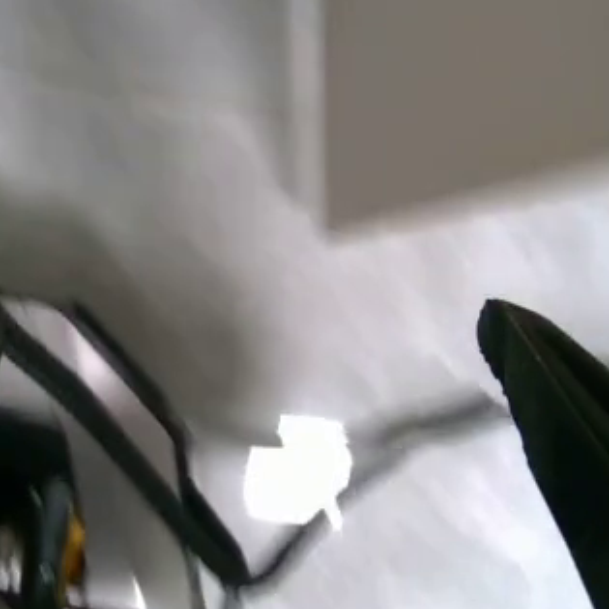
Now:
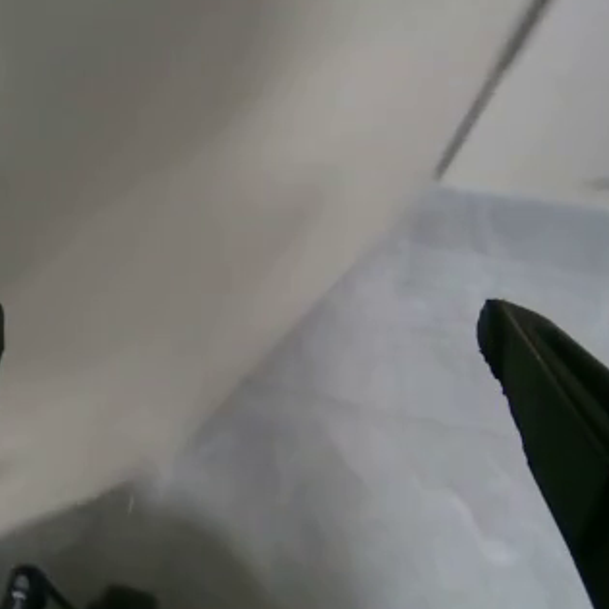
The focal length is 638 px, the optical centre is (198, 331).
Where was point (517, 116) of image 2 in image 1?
out of view
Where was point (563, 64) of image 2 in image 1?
out of view
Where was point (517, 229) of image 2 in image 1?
out of view
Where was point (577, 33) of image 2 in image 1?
out of view
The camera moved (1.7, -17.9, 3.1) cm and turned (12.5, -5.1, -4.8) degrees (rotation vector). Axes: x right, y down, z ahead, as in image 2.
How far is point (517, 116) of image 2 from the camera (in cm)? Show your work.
Same point in image 1: out of view, so can't triangulate
Depth by eye ≈ 45.3 cm
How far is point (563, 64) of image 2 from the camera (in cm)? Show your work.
Same point in image 1: out of view, so can't triangulate
Depth by eye ≈ 38.3 cm
